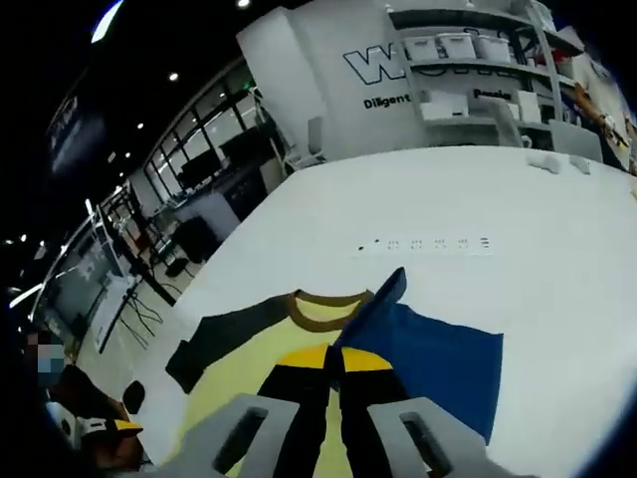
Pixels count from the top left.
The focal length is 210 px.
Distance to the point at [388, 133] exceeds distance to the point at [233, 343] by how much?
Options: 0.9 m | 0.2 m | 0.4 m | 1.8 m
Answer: 1.8 m
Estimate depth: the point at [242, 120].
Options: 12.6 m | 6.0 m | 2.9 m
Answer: 2.9 m
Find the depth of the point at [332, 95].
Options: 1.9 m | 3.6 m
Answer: 1.9 m
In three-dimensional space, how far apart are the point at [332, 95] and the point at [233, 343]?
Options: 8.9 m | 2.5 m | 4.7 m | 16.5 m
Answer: 2.5 m
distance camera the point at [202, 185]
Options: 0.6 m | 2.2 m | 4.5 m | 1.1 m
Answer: 2.2 m
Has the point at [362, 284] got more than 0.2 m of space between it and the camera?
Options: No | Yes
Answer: Yes
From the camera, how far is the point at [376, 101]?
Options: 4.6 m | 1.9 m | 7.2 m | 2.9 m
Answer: 1.9 m
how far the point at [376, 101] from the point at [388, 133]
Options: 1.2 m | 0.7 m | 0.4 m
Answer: 0.4 m
